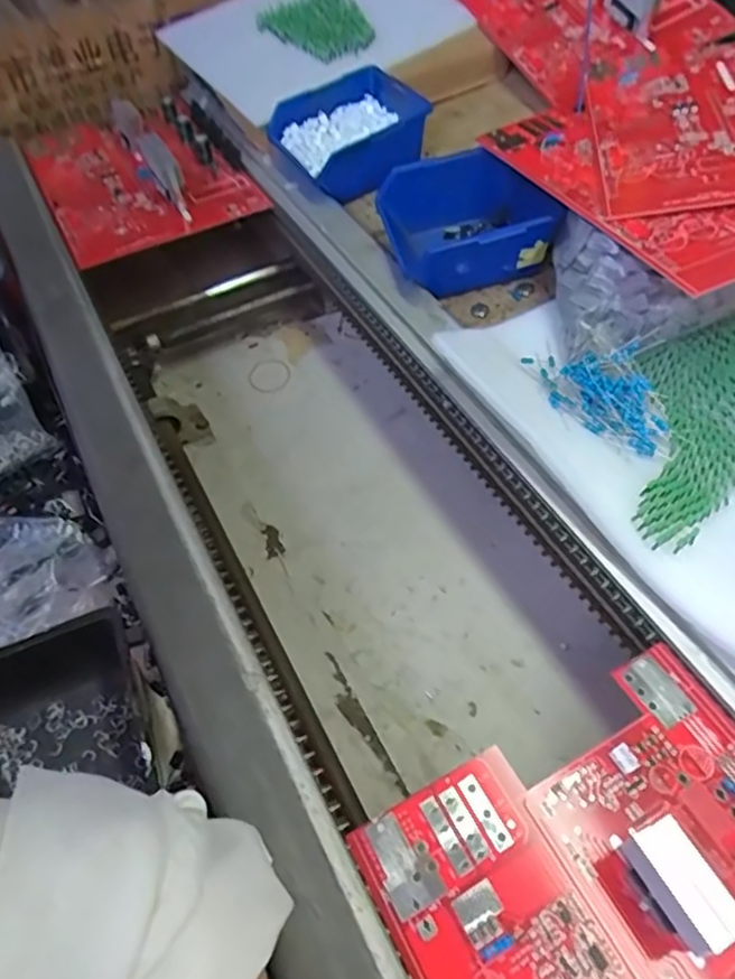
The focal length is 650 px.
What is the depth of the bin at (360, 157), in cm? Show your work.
Edges: (311, 178), (426, 98)
Real size ≈ 13.7 cm
Size in pixels = sqrt((426 - 311)^2 + (178 - 98)^2) = 140 px
Depth = focal length * real size / size in pixels = 650 * 13.7 / 140 = 63.6 cm
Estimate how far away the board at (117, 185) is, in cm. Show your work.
Edges: (61, 234), (246, 173)
Real size ≈ 20.3 cm
Size in pixels = sqrt((246 - 61)^2 + (234 - 173)^2) = 195 px
Depth = focal length * real size / size in pixels = 650 * 20.3 / 195 = 67.7 cm
